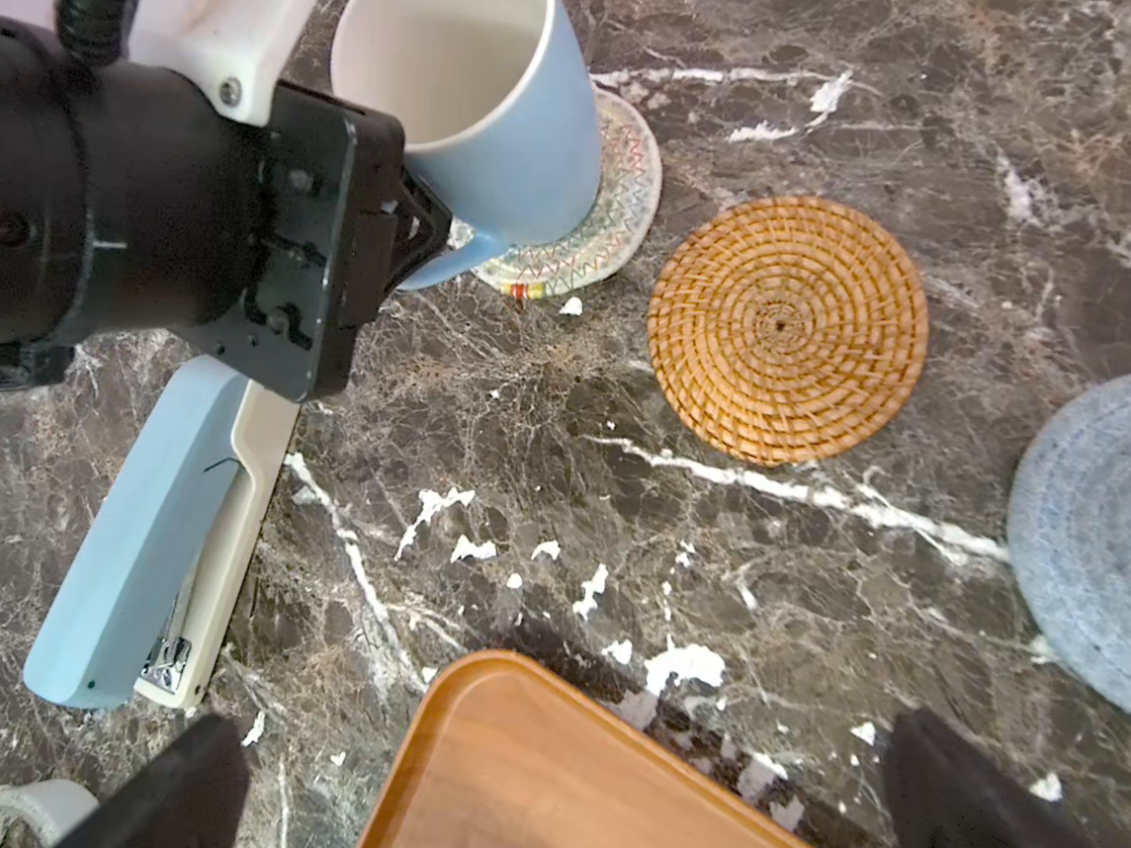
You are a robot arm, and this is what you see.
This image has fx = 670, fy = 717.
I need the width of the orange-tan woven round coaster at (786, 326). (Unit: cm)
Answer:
10.6 centimeters.
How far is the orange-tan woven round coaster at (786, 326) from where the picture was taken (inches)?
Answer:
10.5 inches.
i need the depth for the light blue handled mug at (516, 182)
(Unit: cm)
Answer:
23.7 centimeters.
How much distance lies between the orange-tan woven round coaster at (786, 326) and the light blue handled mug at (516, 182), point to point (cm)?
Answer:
12.0 centimeters.
